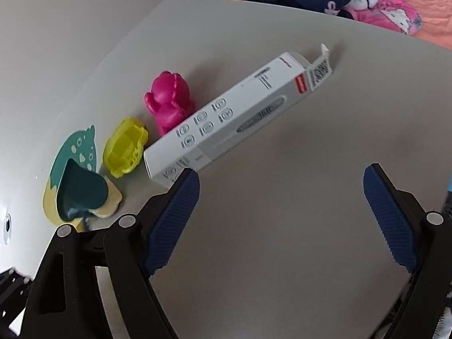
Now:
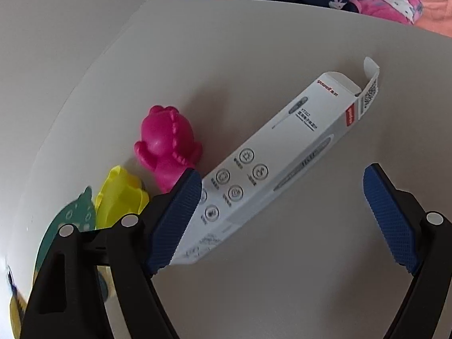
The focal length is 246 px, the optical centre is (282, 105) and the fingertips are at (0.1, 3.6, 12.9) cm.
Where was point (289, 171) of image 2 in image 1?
[249, 117]
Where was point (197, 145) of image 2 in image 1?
[191, 102]
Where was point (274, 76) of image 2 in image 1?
[256, 58]
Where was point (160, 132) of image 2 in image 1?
[165, 88]
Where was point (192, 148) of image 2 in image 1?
[187, 103]
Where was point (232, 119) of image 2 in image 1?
[220, 86]
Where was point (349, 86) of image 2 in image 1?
[302, 62]
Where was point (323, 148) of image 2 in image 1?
[278, 106]
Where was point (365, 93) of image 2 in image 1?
[314, 68]
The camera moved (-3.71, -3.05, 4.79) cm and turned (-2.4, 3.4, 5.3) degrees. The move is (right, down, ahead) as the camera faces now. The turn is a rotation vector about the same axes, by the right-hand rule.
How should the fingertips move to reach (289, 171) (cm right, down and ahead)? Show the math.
In image 1: (249, 117)
Lens distortion: small
Without the rotation = (249, 117) rotated by (2.4, -3.4, -5.3) degrees = (235, 110)
Parallax in y = 110 - 171 = -61 px
Pixels from centre = 110 - 105 = 5 px
Depth = (focal length * move down - pixels from centre * move ahead) / parallax = (246 * (-3.05) - 5 * 4.79) / (-61) = (-750.3 - 23.95) / (-61) = -774.25 / (-61) = 12.7 cm
Right of the camera = (x - centre x) * depth / focal length = (289 - 282) * 12.7 / 246 = 0.4 cm
Down from the camera = (y - centre y) * depth / focal length = (171 - 105) * 12.7 / 246 = 3.4 cm
Offset = (right, down, depth) - fingertips = (0.4, 3.4, 12.7) - (0.1, 3.6, 12.9) = (0.3, -0.2, -0.2) cm
Between the fingers? yes
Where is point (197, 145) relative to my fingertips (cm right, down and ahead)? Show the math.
In image 1: (191, 102)
Lens distortion: small
Without the rotation = (191, 102) rotated by (2.4, -3.4, -5.3) degrees = (174, 101)
Parallax in y = 101 - 145 = -44 px
Pixels from centre = 101 - 105 = -4 px
Depth = (focal length * move down - pixels from centre * move ahead) / parallax = (246 * (-3.05) - (-4) * 4.79) / (-44) = (-750.3 - (-19.16)) / (-44) = -731.14 / (-44) = 16.6 cm
Right of the camera ~ -6.0 cm
Down from the camera ~ 2.9 cm
Offset = (right, down, depth) - fingertips = (-6.0, 2.9, 16.6) - (0.1, 3.6, 12.9) = (-6.1, -0.7, 3.7) cm
Between the fingers? no
